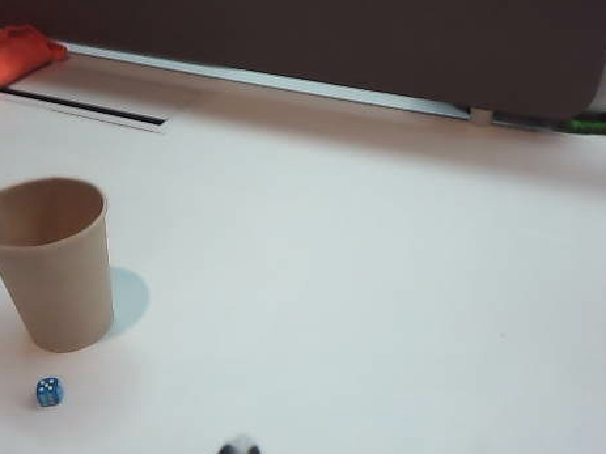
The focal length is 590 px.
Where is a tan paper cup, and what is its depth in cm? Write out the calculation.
Pixel: (39, 227)
Endpoints: (37, 179), (47, 350)
Span in pixels = sqrt((47 - 37)^2 + (350 - 179)^2) = 171 px
Actual span: about 10.7 cm
Depth = focal length * actual span / span in pixels = 590 * 10.7 / 171 = 36.9 cm
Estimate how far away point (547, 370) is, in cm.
37.2
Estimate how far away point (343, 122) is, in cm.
64.6
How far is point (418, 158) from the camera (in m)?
0.584
